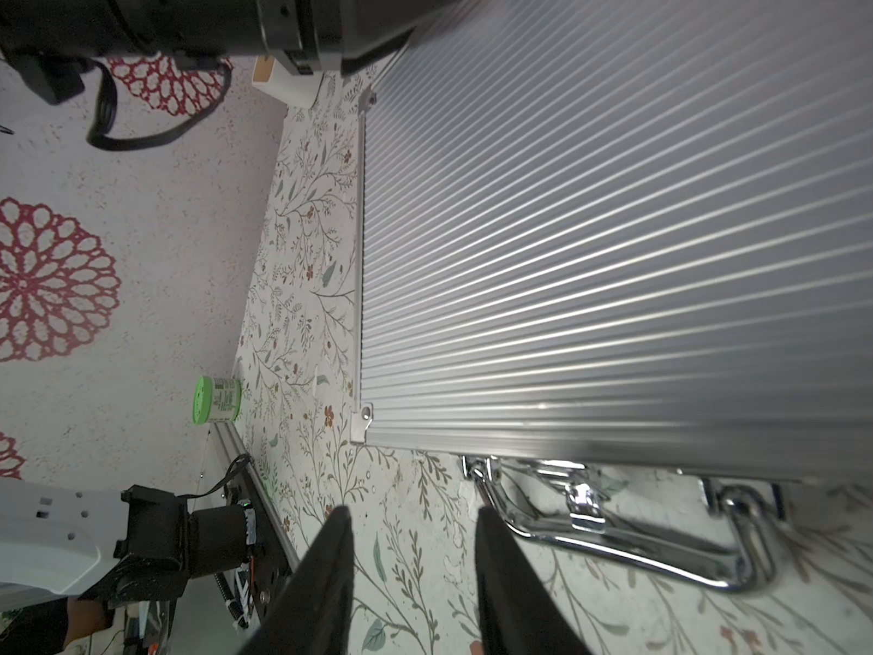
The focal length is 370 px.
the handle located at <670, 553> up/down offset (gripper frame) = 43 millimeters down.
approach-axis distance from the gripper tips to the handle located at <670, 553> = 23 millimeters.
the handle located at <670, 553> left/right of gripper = Right.
